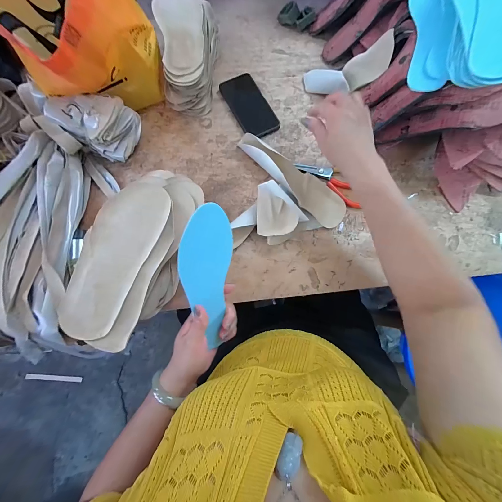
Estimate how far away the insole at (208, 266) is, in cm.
29.9
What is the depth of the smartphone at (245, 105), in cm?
50.9
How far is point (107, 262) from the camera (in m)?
0.34
